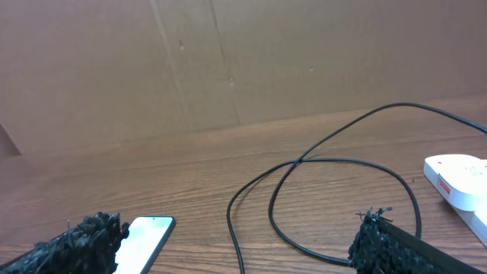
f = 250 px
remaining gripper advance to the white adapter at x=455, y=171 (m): 0.159
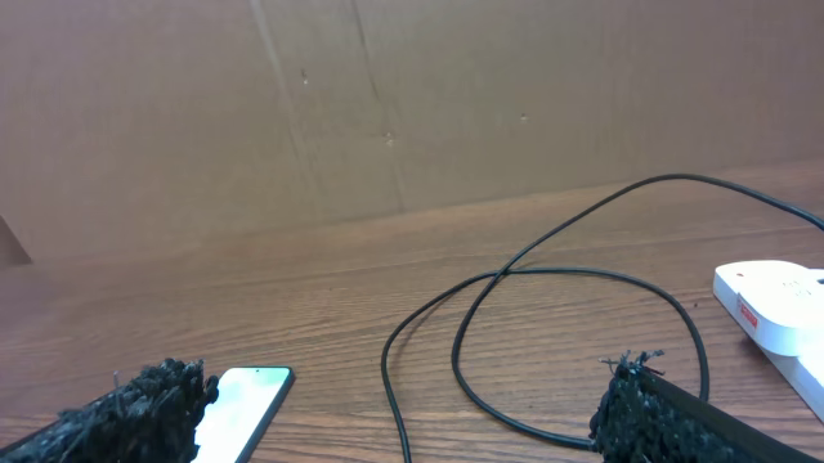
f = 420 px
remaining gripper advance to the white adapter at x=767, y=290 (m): 0.159
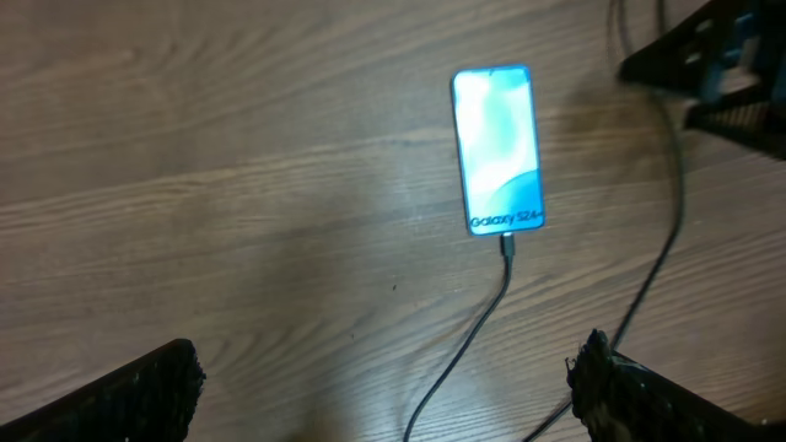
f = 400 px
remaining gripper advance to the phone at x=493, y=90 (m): 0.327
